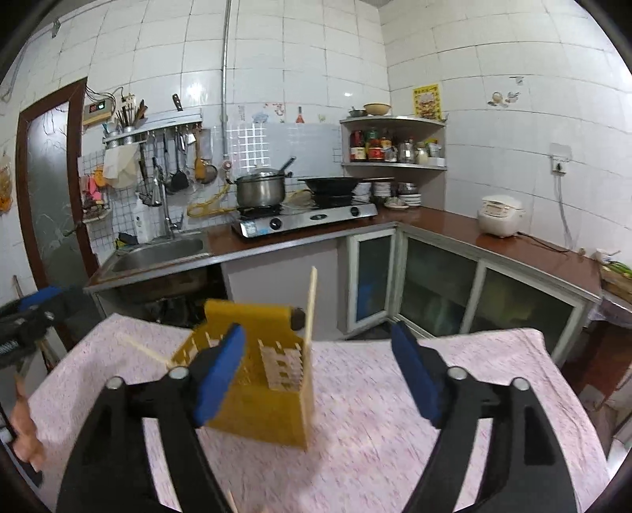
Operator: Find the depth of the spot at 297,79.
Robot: Roughly 1.300 metres from the viewpoint.
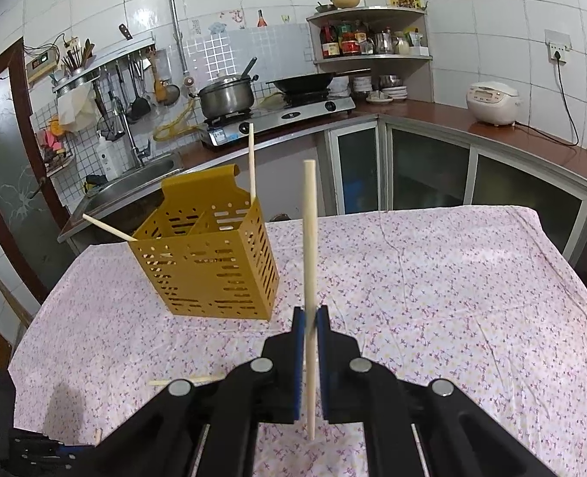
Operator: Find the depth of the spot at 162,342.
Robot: Roughly 0.302 metres from the viewpoint.
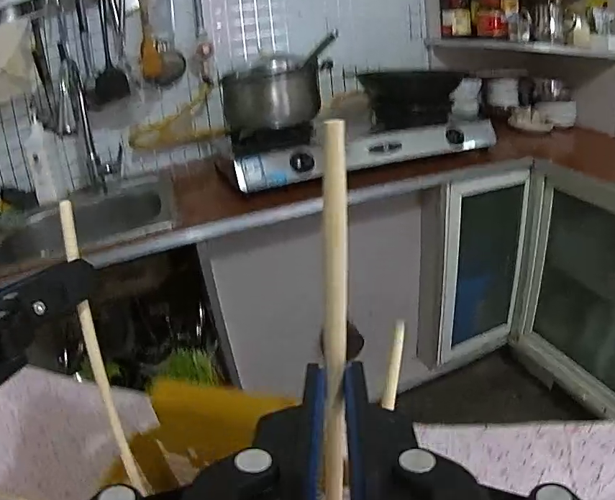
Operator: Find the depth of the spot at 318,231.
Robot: Roughly 1.039 metres from the viewpoint.
